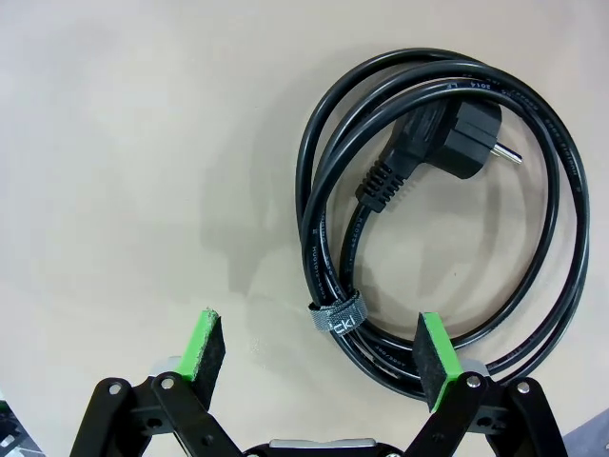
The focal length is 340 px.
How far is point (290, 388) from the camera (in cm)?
17.9
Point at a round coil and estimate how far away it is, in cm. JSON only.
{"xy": [314, 219], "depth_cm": 13.4}
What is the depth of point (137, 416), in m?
0.084
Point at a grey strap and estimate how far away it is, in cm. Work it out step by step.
Pixel: (335, 319)
Endpoints: (315, 324), (365, 307)
Size in the image = √((365 - 315)² + (324 - 307)²) = 53 px
Physical size ≈ 2.4 cm
Distance from the camera = focal length · physical size / size in the image = 340 · 2.4 / 53 = 15.4 cm
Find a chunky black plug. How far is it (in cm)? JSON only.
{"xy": [465, 129], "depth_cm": 11.6}
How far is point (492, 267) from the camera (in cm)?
15.9
